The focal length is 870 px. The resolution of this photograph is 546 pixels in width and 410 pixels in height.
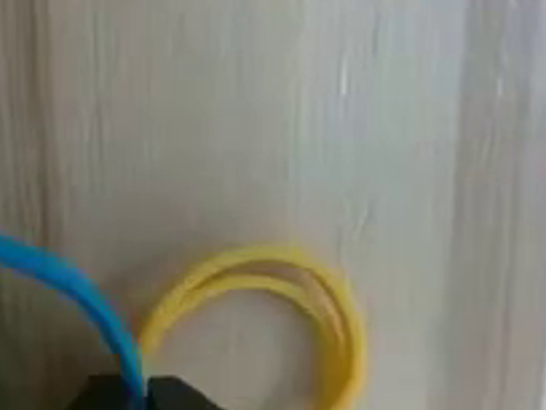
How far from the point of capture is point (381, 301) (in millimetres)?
125

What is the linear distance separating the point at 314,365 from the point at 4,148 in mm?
52

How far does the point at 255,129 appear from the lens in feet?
0.373

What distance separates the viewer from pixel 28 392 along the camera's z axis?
0.344ft

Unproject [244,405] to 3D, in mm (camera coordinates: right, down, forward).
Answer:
(-4, 27, 118)

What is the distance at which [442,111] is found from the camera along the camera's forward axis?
12.5cm

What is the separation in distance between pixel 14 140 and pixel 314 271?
0.043 meters

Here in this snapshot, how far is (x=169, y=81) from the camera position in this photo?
10.8 centimetres

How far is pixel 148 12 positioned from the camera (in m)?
0.106

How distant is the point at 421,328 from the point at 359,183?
0.023m

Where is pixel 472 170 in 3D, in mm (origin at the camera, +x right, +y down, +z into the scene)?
(26, -4, 129)

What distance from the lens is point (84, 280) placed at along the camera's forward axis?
10.6cm

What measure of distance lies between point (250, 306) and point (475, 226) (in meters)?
0.035

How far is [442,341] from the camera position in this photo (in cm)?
13.1

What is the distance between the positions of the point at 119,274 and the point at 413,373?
4.6 centimetres

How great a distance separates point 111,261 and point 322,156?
3.1cm

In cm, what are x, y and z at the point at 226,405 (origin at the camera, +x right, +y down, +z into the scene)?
(-0.6, 2.7, 11.7)

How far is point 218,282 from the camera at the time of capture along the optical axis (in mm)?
113
